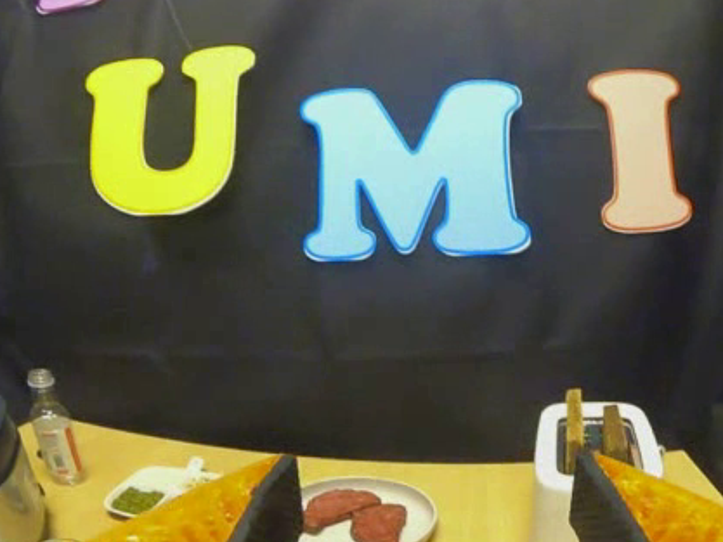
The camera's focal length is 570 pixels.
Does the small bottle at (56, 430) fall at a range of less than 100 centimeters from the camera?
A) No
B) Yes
B
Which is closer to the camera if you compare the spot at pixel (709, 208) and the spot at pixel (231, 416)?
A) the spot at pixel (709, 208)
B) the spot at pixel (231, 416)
A
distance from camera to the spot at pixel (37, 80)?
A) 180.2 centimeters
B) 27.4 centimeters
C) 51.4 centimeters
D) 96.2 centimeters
D
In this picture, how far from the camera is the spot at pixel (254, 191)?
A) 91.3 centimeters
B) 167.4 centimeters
A
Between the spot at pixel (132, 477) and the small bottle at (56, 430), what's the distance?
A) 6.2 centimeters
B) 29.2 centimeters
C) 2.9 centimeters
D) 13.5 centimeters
D
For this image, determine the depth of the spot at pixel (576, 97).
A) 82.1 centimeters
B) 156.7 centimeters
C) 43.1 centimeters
A
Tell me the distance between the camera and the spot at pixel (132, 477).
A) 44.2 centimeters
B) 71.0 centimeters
B
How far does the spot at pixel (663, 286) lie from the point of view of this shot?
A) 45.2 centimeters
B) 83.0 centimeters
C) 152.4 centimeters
B
